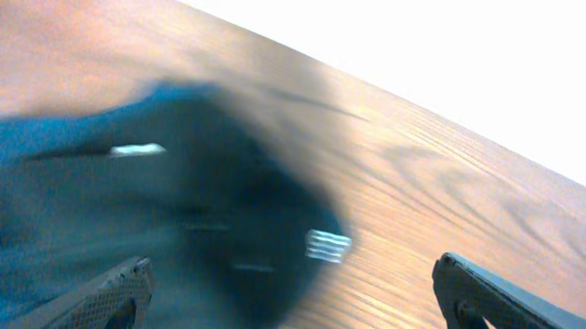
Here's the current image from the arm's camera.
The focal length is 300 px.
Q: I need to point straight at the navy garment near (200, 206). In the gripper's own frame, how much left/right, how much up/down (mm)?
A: Left: 105 mm / down: 113 mm
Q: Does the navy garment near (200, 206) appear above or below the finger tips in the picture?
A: Above
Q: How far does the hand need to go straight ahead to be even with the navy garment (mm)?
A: About 202 mm
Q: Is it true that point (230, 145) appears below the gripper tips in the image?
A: No
